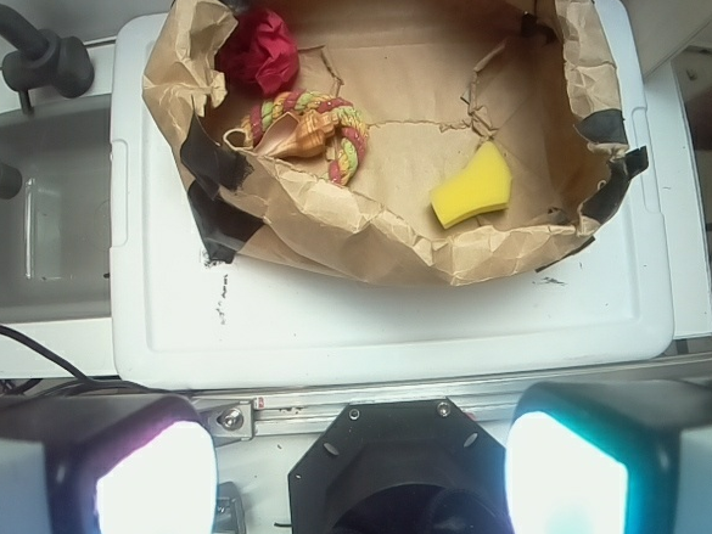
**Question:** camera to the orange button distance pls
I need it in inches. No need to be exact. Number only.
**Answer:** Not in the image.

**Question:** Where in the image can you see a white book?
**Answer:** Not in frame.

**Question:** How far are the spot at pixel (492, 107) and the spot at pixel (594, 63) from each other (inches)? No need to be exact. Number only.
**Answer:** 5

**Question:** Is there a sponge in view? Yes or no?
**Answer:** Yes.

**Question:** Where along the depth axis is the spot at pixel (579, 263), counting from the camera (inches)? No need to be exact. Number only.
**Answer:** 11

